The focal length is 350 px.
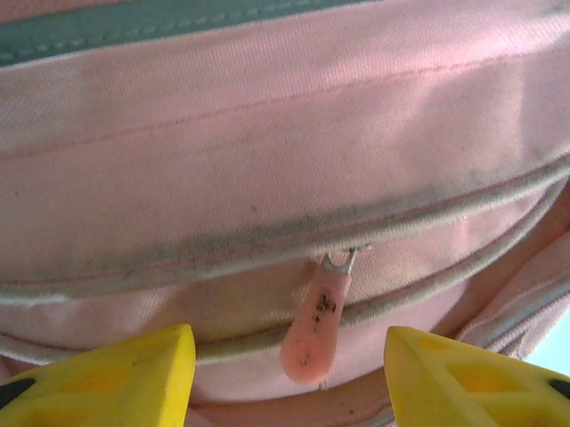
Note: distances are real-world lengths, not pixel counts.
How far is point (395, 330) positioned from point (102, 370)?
0.07 metres

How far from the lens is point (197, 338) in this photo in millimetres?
100

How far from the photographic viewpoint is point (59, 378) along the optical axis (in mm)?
65

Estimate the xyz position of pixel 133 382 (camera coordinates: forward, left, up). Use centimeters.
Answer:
(6.4, 2.8, -3.1)

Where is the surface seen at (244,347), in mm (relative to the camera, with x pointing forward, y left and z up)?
(101, 11, -38)

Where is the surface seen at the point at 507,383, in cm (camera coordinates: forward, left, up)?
(6.8, -4.3, -3.3)

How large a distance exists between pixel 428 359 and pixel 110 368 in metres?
0.07

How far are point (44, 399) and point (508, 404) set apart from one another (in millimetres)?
78

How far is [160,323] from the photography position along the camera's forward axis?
0.10 meters

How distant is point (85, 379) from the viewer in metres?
0.07

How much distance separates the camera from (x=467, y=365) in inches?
2.82

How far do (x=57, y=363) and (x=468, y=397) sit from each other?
7.8 centimetres

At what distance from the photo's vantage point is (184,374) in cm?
8.6

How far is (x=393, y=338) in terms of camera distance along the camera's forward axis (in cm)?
8.9

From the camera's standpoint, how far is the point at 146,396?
0.06m

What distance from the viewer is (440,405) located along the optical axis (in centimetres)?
6.4

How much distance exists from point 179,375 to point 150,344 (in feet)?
0.03

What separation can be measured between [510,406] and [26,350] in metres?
0.12
